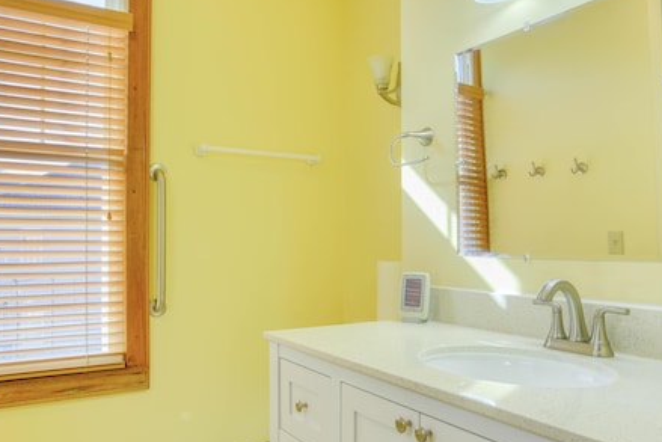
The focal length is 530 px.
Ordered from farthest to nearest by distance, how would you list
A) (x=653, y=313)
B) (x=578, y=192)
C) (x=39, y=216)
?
(x=39, y=216) > (x=578, y=192) > (x=653, y=313)

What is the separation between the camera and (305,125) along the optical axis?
8.46 ft

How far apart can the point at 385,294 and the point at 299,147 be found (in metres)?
0.92

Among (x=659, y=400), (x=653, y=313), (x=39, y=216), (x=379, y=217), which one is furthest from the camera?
(x=379, y=217)

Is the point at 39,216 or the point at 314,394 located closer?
the point at 314,394

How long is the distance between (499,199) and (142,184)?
1379mm

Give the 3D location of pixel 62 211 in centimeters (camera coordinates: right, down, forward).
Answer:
(-103, -3, 200)

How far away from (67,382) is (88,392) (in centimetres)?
9

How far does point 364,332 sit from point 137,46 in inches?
58.6

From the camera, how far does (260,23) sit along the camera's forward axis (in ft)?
8.11

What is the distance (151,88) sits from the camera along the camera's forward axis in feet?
7.17

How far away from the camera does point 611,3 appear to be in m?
1.37

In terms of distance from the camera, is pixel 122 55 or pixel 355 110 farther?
pixel 355 110

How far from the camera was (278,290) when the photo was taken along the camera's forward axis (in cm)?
247

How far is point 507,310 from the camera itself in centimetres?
154

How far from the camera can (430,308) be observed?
1.77 metres

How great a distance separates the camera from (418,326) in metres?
1.67

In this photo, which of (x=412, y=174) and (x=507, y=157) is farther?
(x=412, y=174)

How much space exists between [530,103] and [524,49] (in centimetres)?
16

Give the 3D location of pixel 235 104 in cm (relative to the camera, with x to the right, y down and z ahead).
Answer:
(-43, -52, 239)

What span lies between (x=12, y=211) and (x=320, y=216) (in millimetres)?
1310

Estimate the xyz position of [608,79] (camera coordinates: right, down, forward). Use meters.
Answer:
(0.71, -0.36, 1.38)

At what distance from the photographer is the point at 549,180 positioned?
1.51 metres
